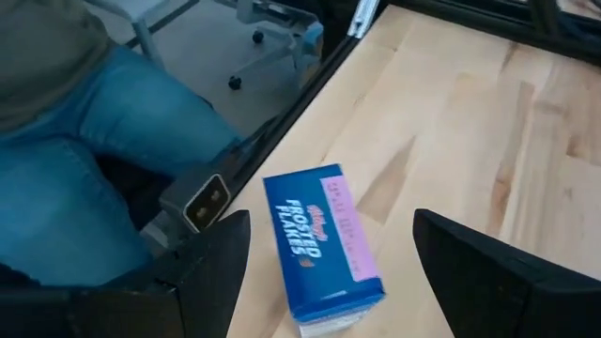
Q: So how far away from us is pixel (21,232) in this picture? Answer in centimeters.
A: 48
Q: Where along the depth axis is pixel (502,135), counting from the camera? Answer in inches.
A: 13
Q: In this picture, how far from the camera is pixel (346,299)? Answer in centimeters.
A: 13
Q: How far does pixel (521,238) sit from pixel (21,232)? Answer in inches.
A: 27
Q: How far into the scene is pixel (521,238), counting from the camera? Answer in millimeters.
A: 272
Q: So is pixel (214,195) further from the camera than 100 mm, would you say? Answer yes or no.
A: Yes.
